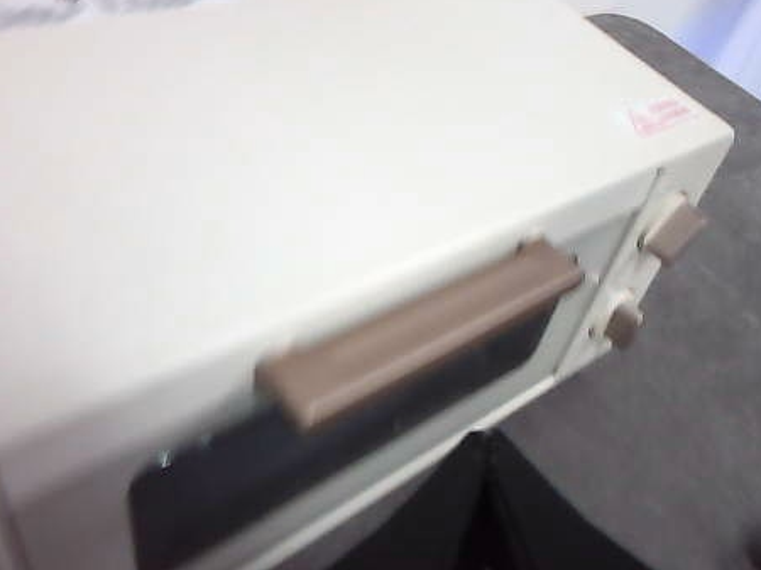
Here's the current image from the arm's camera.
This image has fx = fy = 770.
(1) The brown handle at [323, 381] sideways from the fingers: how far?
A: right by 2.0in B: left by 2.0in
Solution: B: left by 2.0in
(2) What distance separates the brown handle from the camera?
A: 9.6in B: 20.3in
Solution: A: 9.6in
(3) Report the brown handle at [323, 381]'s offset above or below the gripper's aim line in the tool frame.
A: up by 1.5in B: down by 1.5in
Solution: B: down by 1.5in
